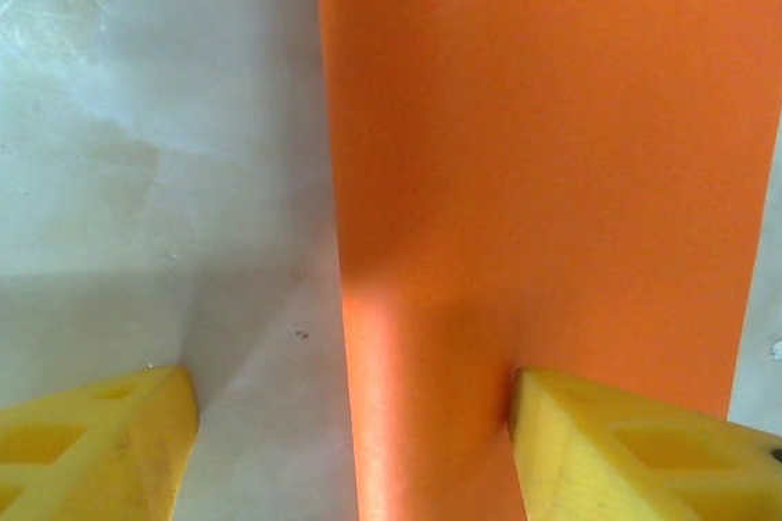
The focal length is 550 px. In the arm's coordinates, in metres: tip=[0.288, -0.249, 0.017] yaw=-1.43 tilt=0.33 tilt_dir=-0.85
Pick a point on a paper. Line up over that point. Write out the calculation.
Paper: pixel (548, 106)
Where the gripper would land: (348, 390)
Error right in the image ≈ 0.034 m
Error up in the image ≈ 0.048 m
Image right, in the arm's axes = (cos(yaw), sin(yaw)) = (cos(-1.43), sin(-1.43)) = (0.140, -0.990)
Image up, in the arm's axes = (-sin(yaw), cos(yaw)) = (0.990, 0.140)
Move = error right · image right + error up · image up = 0.034 · (0.140, -0.990) + 0.048 · (0.990, 0.140) = (0.052, -0.027) m
Goal = tip + move = (0.288, -0.249) + (0.052, -0.027) = (0.340, -0.276) m
Distance to move = √(0.052² + (-0.027)²) = 0.059 m
Lined up before moving (within 0.02 m)? 0.059 ≥ 0.02, so no
